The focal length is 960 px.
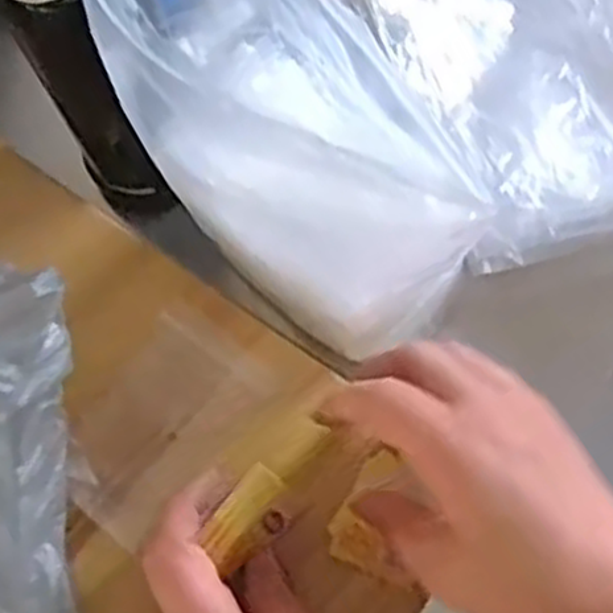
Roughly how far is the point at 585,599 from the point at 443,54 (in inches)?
12.34

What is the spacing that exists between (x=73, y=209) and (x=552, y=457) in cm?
27.1

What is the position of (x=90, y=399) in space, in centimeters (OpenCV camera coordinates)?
(-10.2, 4.3, 46.4)

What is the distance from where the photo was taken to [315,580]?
1.371 ft

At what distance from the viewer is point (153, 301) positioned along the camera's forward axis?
47.0 centimetres

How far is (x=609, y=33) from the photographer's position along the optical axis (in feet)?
1.764

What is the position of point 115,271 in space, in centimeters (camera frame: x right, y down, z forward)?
(-9.3, -1.8, 47.6)

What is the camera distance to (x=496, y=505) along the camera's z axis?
13.61 inches

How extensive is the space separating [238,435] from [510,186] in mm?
184

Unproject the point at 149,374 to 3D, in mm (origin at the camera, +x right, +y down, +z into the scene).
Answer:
(-73, 32, 460)

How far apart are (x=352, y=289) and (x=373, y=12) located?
233 mm

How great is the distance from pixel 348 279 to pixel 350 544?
129mm

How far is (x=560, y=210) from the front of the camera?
482 millimetres

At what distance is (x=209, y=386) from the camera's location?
456 mm

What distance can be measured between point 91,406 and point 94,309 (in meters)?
0.047

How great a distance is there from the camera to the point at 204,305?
0.468 m

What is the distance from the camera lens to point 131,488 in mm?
441

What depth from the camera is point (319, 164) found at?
1.015ft
